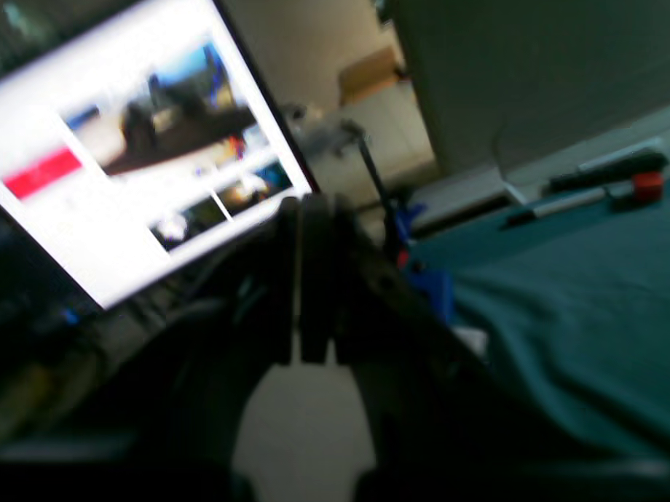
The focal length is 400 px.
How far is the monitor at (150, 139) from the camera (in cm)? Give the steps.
True size ≈ 40.3 cm
Opposite edges: (12, 217), (256, 80)
Apparent size = sqrt((256 - 12)^2 + (217 - 80)^2) = 280 px
Distance = focal length * true size / apparent size = 400 * 40.3 / 280 = 57.6 cm
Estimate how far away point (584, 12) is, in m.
0.59
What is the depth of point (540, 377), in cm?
45.5
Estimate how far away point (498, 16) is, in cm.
59.1
